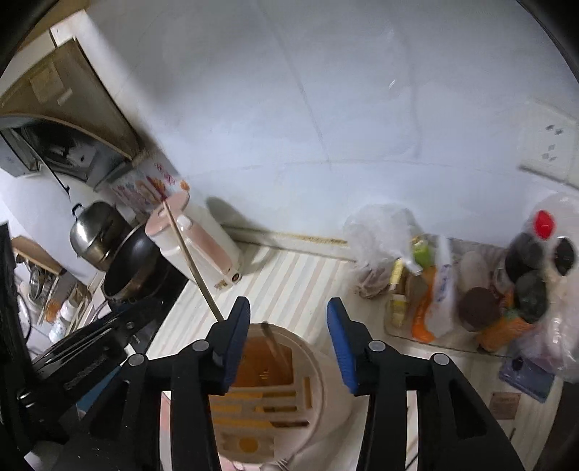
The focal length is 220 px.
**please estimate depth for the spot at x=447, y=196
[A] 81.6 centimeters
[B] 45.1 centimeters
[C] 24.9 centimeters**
C

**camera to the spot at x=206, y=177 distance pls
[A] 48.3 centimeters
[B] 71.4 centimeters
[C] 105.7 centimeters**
A

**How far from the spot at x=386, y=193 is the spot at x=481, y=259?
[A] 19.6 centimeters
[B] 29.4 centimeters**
A

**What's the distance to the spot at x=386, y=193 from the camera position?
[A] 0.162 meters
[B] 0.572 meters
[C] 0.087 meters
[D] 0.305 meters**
D

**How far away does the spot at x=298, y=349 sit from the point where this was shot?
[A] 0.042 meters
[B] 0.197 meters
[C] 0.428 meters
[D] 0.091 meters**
B

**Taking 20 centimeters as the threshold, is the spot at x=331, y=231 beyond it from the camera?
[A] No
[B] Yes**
B

